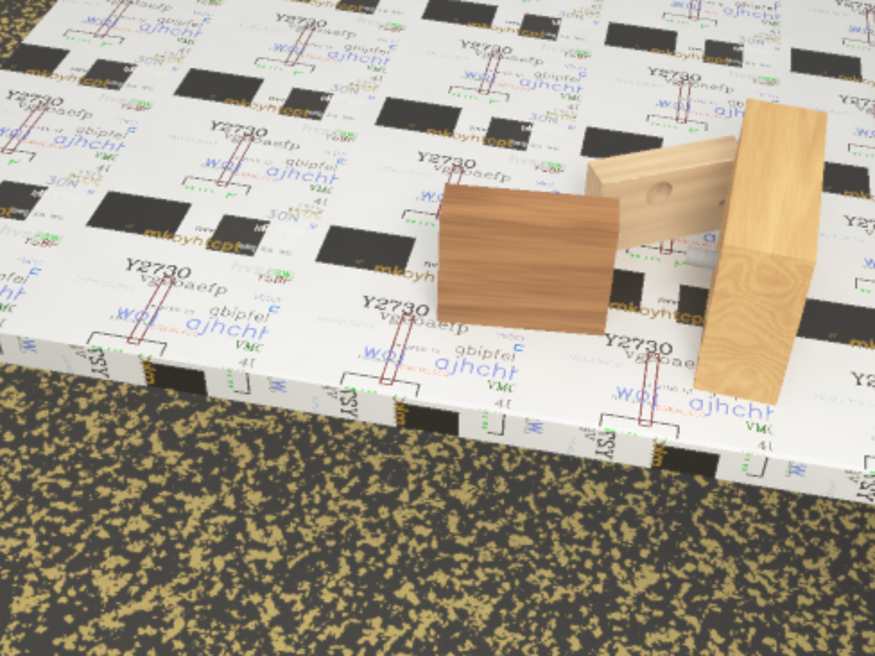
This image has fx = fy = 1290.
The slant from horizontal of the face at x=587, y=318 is 90 degrees.
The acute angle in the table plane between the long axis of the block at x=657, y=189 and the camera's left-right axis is 18 degrees.
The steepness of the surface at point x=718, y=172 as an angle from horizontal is 89 degrees.
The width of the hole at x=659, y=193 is 0.7 in.
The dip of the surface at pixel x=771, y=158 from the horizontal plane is 0 degrees.
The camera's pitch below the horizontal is 45 degrees.
